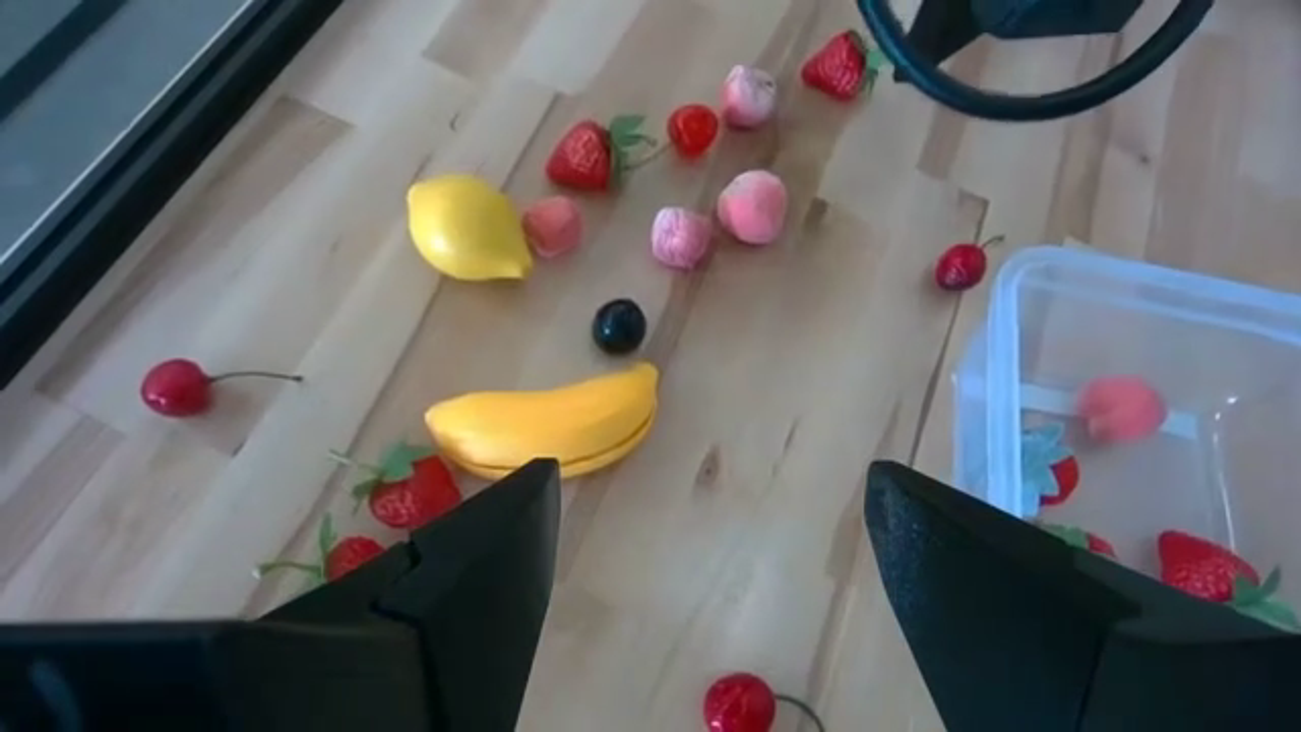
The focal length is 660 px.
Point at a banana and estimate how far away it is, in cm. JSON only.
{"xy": [543, 423], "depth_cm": 25.4}
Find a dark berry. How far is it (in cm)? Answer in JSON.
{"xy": [618, 324], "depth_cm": 28.4}
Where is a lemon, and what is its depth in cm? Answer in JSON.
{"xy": [468, 226], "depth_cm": 27.4}
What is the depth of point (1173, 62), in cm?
40.0
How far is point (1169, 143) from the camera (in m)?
0.378
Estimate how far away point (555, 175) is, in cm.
31.7
